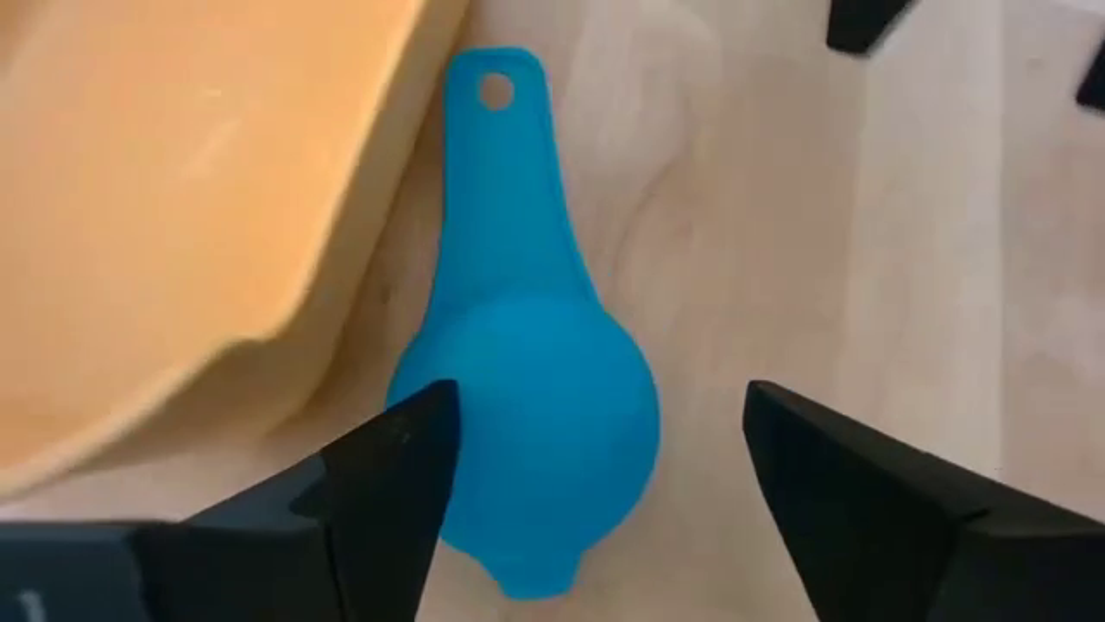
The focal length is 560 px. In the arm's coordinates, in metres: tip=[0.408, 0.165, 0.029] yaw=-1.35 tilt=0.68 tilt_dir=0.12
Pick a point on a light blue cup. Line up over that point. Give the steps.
Light blue cup: at (527, 406)
Going straight down, the gripper lands at: (603, 419)
Offset right in the image ≈ -0.016 m
Offset up in the image ≈ 0.003 m
Image right, in the arm's axes = (cos(yaw), sin(yaw)) = (cos(-1.35), sin(-1.35)) = (0.219, -0.976)
Image up, in the arm's axes = (-sin(yaw), cos(yaw)) = (0.976, 0.219)
Move = offset right × image right + offset up × image up = -0.016 × (0.219, -0.976) + 0.003 × (0.976, 0.219) = (-0.001, 0.016) m
New position = tip + move = (0.408, 0.165) + (-0.001, 0.016) = (0.407, 0.181) m
Distance to move = √((-0.001)² + 0.016²) = 0.016 m
Already lined up (within 0.02 m)? 0.016 < 0.02, so yes
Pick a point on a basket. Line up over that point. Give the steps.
Basket: at (175, 208)
Going straight down, the gripper lands at: (603, 419)
Offset right in the image ≈ -0.108 m
Offset up in the image ≈ 0.056 m
Image right, in the arm's axes = (cos(yaw), sin(yaw)) = (cos(-1.35), sin(-1.35)) = (0.219, -0.976)
Image up, in the arm's axes = (-sin(yaw), cos(yaw)) = (0.976, 0.219)
Move = offset right × image right + offset up × image up = -0.108 × (0.219, -0.976) + 0.056 × (0.976, 0.219) = (0.031, 0.118) m
New position = tip + move = (0.408, 0.165) + (0.031, 0.118) = (0.439, 0.283) m
Distance to move = √(0.031² + 0.118²) = 0.122 m
Already lined up (within 0.02 m)? 0.122 ≥ 0.02, so no
